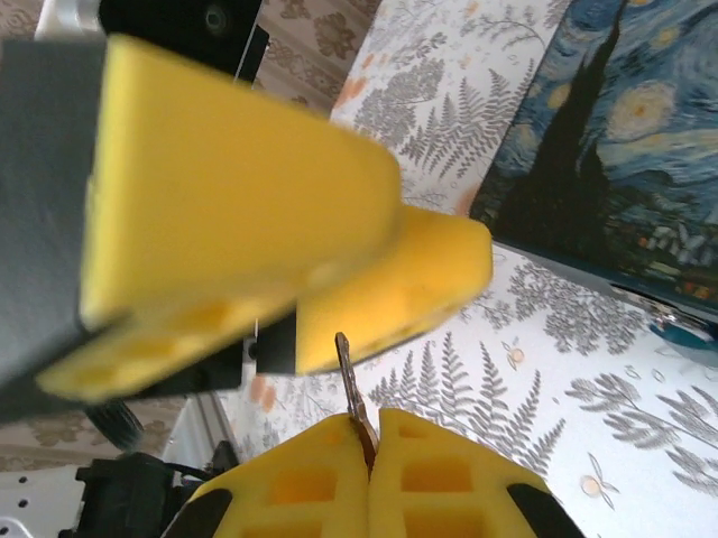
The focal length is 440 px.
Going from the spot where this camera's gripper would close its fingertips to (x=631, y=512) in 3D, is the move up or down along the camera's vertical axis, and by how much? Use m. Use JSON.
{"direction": "down", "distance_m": 0.066}

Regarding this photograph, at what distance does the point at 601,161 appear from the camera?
0.162 meters

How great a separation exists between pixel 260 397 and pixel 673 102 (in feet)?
1.491

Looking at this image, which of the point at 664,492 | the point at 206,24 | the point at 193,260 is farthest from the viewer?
the point at 664,492

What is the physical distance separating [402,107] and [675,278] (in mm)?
375

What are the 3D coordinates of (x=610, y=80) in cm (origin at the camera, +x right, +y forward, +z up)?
(9.8, 17.0, 7.4)

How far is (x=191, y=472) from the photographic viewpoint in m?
0.420

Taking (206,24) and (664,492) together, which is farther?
(664,492)

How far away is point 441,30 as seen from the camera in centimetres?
44.8

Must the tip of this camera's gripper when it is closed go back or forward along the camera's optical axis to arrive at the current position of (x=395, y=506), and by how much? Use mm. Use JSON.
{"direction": "back", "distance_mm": 34}

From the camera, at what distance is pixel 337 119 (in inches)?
23.41

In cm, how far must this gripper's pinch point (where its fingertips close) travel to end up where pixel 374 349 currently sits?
3.1

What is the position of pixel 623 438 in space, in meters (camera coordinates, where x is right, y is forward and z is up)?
(0.115, 0.192, -0.075)

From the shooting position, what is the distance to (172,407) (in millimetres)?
703

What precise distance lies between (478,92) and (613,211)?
24.5 centimetres

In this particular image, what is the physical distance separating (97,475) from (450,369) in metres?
0.304

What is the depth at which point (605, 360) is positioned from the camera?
209 mm

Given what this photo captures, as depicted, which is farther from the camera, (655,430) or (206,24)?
(655,430)

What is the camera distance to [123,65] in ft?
0.155

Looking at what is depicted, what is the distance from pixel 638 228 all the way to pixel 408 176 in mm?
275

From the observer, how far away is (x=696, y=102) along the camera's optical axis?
0.462 ft

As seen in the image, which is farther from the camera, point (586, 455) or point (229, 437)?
point (229, 437)

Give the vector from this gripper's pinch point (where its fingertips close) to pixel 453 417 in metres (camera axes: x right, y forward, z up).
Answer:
(0.055, 0.176, -0.056)

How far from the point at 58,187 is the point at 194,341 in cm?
2.7

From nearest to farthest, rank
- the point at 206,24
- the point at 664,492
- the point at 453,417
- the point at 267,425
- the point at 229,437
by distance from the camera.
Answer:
1. the point at 206,24
2. the point at 664,492
3. the point at 453,417
4. the point at 267,425
5. the point at 229,437

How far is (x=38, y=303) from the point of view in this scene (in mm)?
51

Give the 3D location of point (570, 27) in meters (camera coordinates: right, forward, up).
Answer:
(0.095, 0.197, 0.110)
